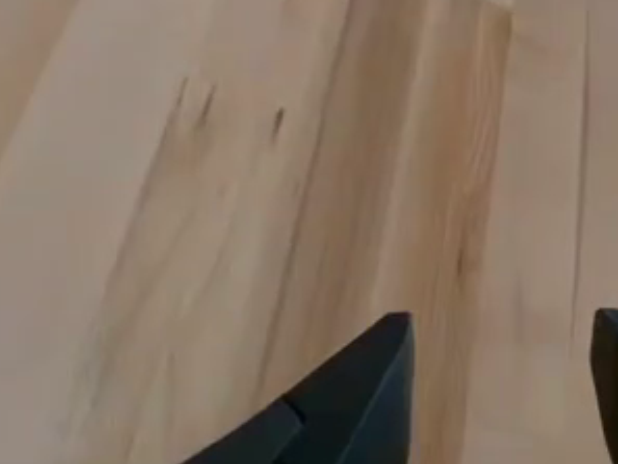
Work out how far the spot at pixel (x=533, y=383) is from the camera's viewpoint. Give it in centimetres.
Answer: Looks like 25.5 cm.
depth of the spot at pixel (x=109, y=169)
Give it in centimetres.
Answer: Looks like 24.7 cm.
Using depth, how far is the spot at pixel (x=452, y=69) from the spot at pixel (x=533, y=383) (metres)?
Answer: roughly 0.143 m
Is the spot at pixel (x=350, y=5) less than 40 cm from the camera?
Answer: yes
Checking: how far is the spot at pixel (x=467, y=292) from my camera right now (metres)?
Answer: Roughly 0.262 m from the viewpoint.
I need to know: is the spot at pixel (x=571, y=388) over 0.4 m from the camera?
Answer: no
